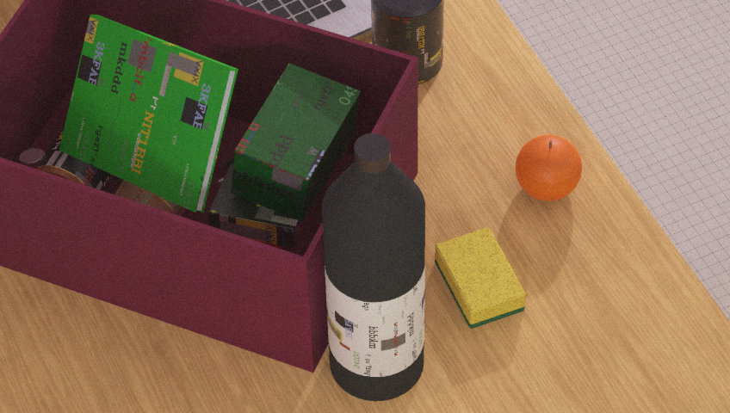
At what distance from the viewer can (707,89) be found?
299.0cm

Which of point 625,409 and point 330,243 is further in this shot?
point 625,409

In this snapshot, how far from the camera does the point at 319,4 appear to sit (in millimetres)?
2257

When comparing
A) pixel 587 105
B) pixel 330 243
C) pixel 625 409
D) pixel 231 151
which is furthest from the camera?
pixel 587 105

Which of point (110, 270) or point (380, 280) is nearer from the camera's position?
point (380, 280)

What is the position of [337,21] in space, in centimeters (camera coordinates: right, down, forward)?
(-2.9, -19.5, 224.1)

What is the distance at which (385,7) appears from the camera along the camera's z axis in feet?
6.954

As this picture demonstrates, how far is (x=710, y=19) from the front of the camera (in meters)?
3.075

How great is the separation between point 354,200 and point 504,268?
29.5 cm

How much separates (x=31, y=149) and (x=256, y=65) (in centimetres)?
23.5

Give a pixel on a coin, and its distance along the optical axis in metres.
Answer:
(31, 156), 2.075 metres

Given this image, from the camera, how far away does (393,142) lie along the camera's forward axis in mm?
2002

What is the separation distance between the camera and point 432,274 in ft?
6.716

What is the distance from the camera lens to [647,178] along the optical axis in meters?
2.892

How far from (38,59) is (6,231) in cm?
19.6

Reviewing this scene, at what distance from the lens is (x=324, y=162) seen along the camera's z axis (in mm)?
1971

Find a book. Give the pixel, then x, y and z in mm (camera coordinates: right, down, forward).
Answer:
(148, 112), at (-201, -87, 1973)

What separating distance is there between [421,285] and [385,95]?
0.840ft

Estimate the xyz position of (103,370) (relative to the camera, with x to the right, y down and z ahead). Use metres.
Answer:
(-0.244, 0.153, 1.984)
